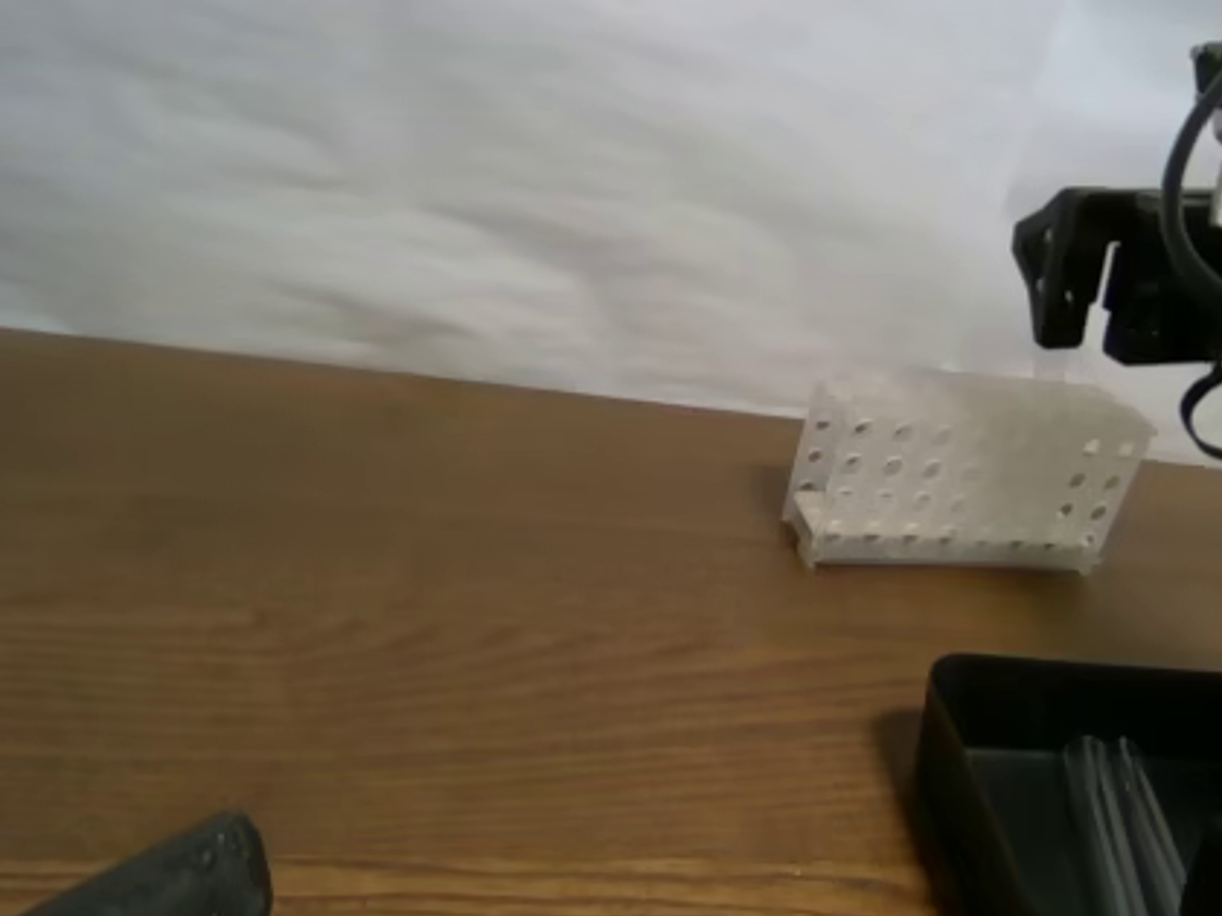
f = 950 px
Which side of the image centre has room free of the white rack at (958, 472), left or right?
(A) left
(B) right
A
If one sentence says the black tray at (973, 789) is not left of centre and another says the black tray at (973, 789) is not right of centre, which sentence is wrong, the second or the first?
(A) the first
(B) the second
B
